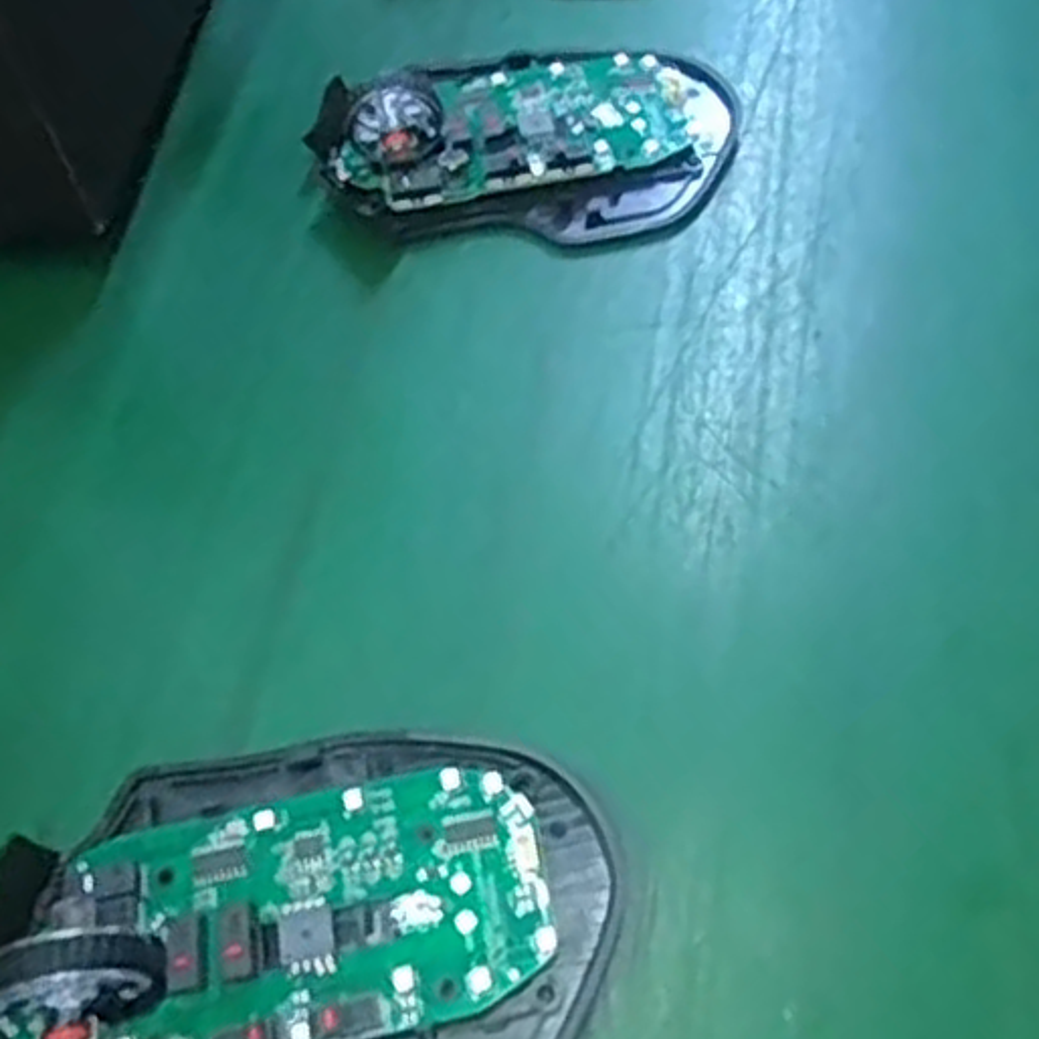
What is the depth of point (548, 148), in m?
0.34
